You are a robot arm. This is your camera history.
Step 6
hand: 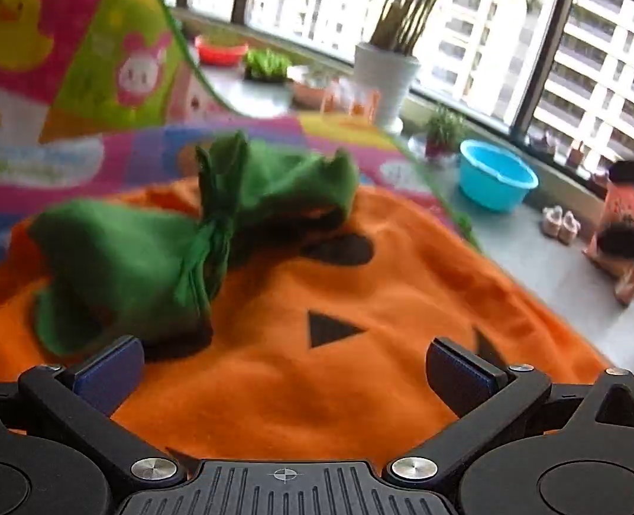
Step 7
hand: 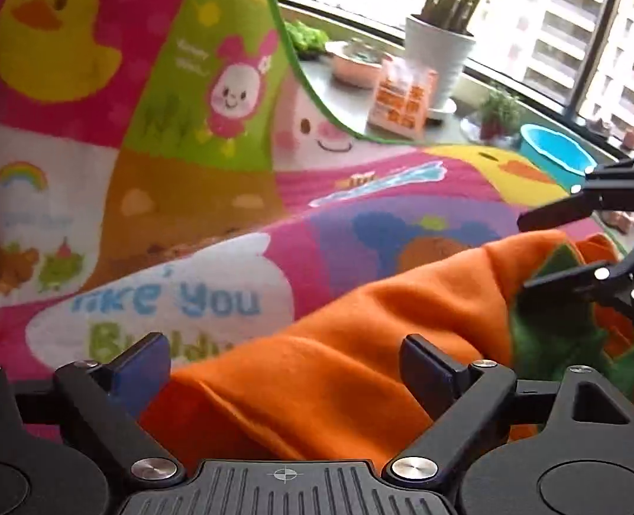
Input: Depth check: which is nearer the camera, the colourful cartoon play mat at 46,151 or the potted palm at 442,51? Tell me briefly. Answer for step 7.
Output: The colourful cartoon play mat is closer to the camera.
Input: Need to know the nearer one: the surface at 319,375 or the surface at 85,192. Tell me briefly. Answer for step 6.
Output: The surface at 319,375 sits closer.
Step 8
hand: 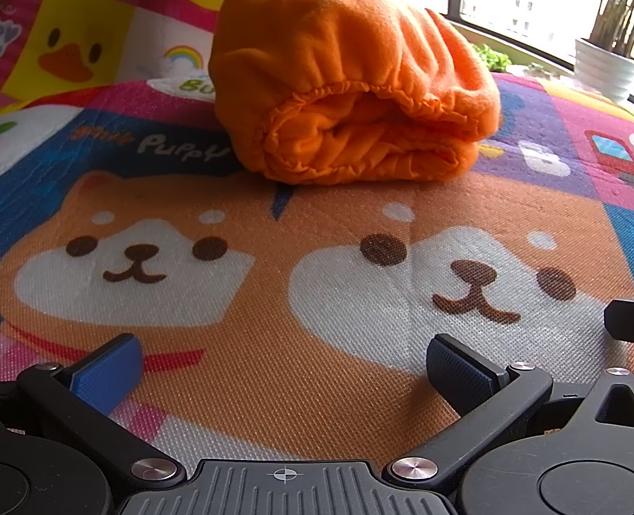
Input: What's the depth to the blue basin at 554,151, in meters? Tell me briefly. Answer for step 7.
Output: 1.595 m or so.
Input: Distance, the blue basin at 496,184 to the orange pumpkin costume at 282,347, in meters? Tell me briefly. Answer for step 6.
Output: Roughly 1.606 m in a straight line.
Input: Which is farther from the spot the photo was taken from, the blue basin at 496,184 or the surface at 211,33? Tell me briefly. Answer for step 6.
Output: The surface at 211,33 is further away.
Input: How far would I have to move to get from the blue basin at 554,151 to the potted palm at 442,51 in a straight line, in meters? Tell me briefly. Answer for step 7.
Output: Best guess: 0.614 m.
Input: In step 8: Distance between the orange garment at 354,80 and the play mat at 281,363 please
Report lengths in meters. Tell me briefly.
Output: The distance is about 0.131 m.
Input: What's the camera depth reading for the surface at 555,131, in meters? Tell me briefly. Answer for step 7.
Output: The depth is 1.642 m.
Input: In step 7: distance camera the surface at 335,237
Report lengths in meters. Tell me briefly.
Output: Approximately 0.291 m.
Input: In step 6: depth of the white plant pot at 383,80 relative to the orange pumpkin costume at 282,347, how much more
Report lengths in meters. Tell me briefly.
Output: The white plant pot at 383,80 is 1.555 m farther back.
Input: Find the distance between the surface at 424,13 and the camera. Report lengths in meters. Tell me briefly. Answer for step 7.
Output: 1.574 m from the camera.
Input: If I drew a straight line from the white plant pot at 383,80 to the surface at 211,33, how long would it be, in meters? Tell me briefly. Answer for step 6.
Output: 1.524 m
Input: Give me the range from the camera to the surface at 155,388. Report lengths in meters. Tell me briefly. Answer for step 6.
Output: The surface at 155,388 sits about 0.203 m away.
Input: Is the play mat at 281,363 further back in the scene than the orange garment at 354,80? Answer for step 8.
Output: No
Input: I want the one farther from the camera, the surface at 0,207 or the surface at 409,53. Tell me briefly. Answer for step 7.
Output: That would be the surface at 409,53.
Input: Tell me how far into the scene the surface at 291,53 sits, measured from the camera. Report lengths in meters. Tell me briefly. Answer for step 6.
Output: 2.390 m, roughly.
